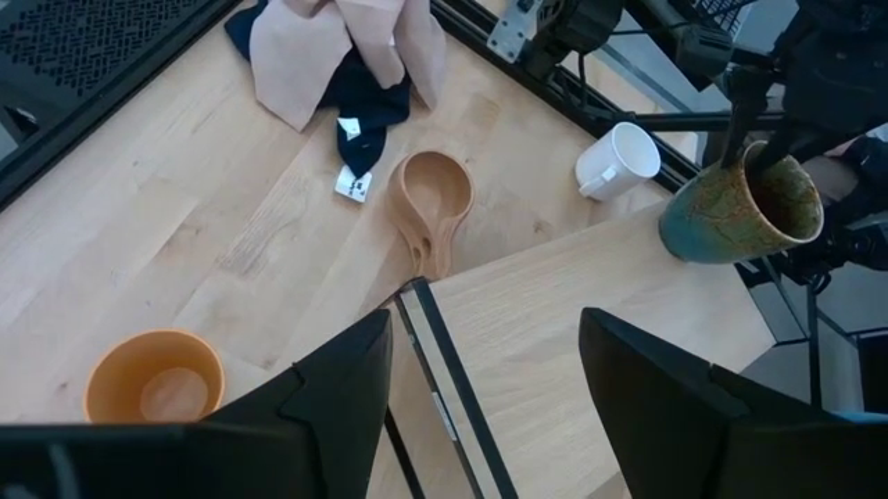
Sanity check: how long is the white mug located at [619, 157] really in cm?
Approximately 11.6 cm
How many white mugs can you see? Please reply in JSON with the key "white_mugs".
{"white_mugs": 1}
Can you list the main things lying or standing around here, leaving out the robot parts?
Orange cup, scoop-shaped cup, white mug, blue-green cup, cloth items, wooden board
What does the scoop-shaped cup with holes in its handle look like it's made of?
It seems to be made of wood.
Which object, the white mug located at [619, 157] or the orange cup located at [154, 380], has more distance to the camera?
The white mug
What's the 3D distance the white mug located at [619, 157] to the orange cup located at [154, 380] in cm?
Approximately 56.7 cm
